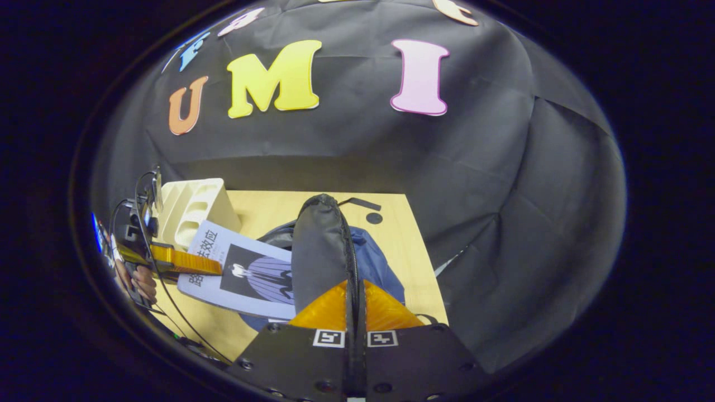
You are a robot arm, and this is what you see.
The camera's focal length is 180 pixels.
What is the depth value of the schoolbag at pixel (374, 262)?
17 inches
Is the surface at (223, 116) less than 8.3 inches out from the lens?
no
From the camera's point of view, is the surface at (473, 319) or the surface at (421, 139) farther away?
the surface at (473, 319)
